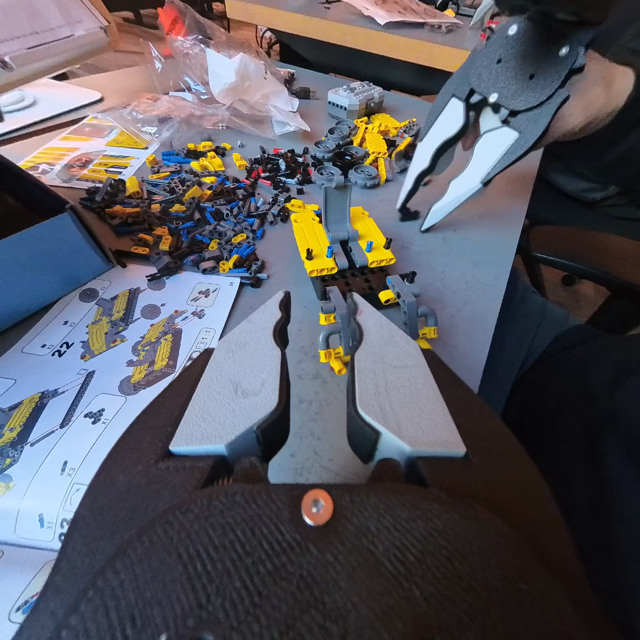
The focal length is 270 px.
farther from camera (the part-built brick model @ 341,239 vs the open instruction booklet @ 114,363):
part-built brick model
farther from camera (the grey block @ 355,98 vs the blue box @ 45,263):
grey block
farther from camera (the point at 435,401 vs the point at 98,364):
point at 98,364
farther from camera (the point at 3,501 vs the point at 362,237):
point at 362,237
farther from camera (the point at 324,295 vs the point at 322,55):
point at 322,55
